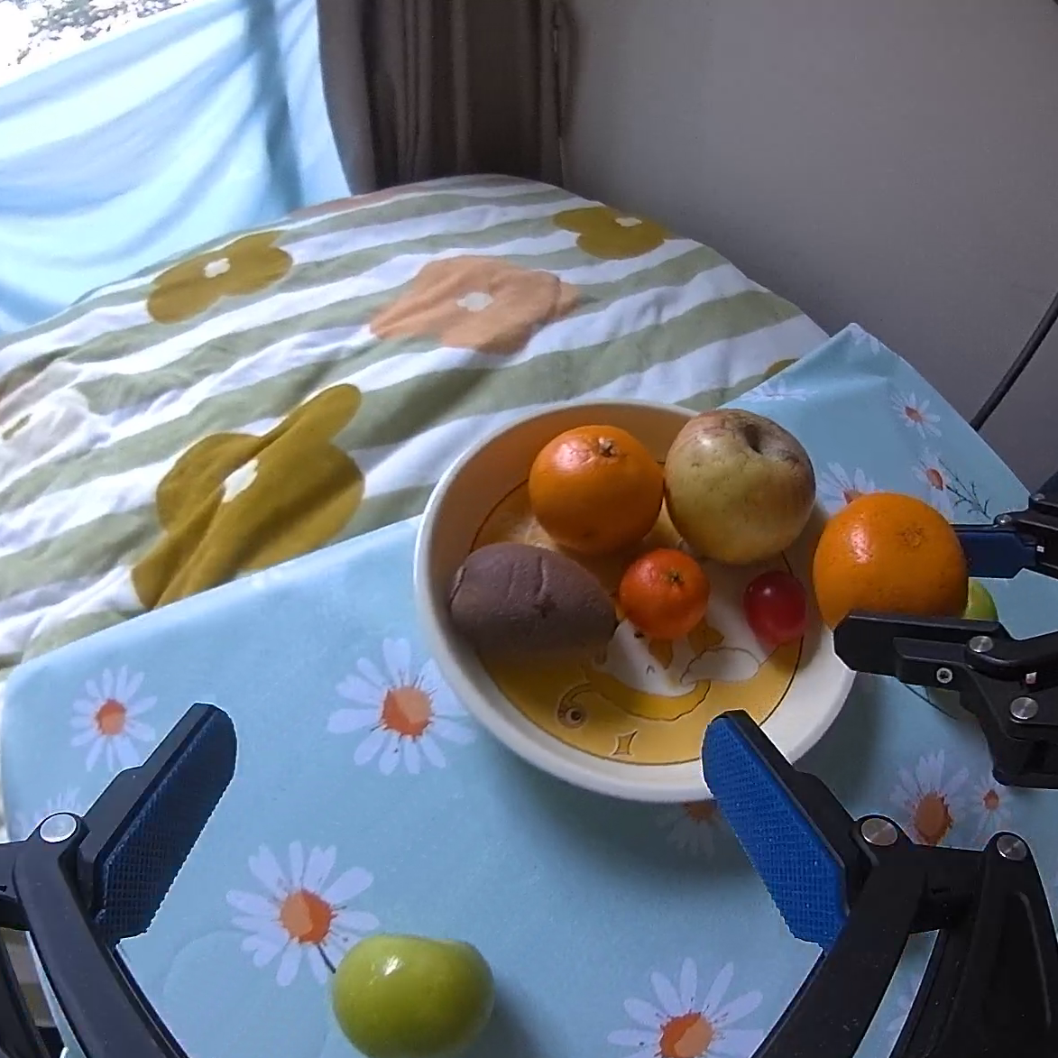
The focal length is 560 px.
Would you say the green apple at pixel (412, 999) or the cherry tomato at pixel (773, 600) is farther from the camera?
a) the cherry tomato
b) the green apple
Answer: a
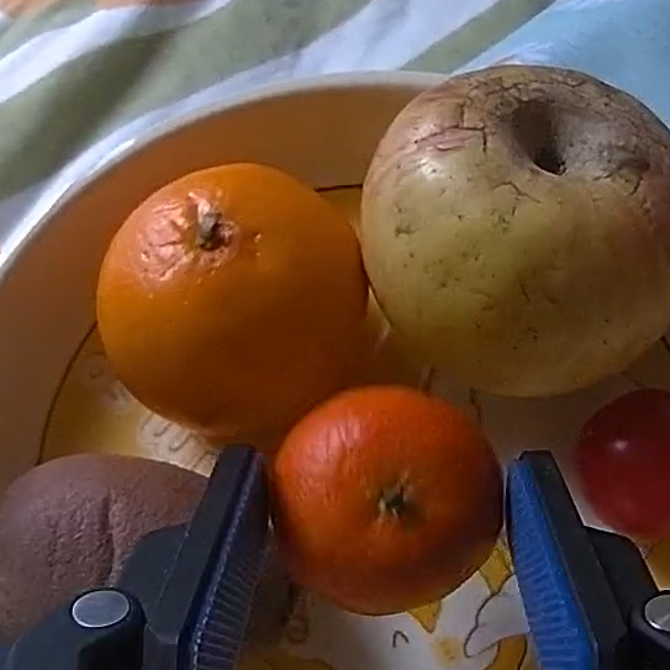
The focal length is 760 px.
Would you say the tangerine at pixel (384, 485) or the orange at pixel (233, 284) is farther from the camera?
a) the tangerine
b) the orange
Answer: b
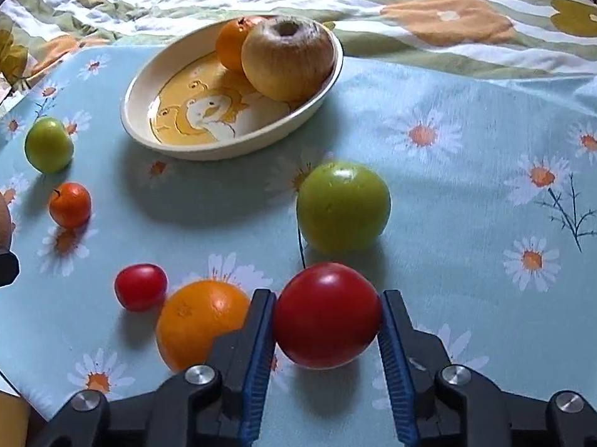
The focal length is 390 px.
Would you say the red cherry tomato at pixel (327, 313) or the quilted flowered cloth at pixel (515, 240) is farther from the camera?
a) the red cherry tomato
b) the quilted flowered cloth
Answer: b
